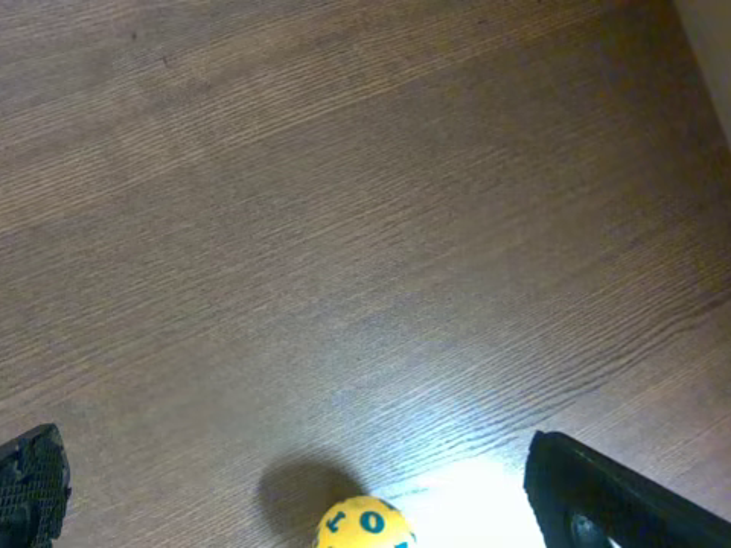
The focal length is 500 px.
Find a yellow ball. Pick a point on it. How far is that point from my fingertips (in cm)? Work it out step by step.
Where the fingertips would meet: at (302, 453), depth ≈ 9.5 cm
Yellow ball: at (363, 524), depth ≈ 29.9 cm
Forward = object depth - fingertip depth = 29.9 - 9.5 = 20.4 cm
Right of the fingertips ≈ 3.7 cm
Down from the fingertips ≈ 11.9 cm
Total distance = √(forward² + right² + down²) = √(20.4² + 3.7² + 11.9²) = 23.9 cm
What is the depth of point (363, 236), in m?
0.349
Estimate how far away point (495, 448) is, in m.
0.361
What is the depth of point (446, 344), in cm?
35.8
